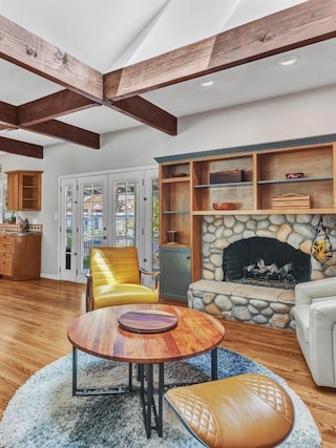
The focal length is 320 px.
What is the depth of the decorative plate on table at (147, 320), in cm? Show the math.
Endpoints: (117, 322), (177, 322)
Real span ≈ 39.7 cm
Span in pixels = 177 - 117 = 60 px
Depth = focal length × real span / span in pixels = 320 × 39.7 / 60 = 211.7 cm
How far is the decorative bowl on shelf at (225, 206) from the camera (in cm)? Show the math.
Endpoints: (212, 206), (236, 205)
Real span ≈ 30.8 cm
Span in pixels = √((236 - 212)² + (206 - 205)²) = 24 px
Depth = focal length × real span / span in pixels = 320 × 30.8 / 24 = 410.7 cm
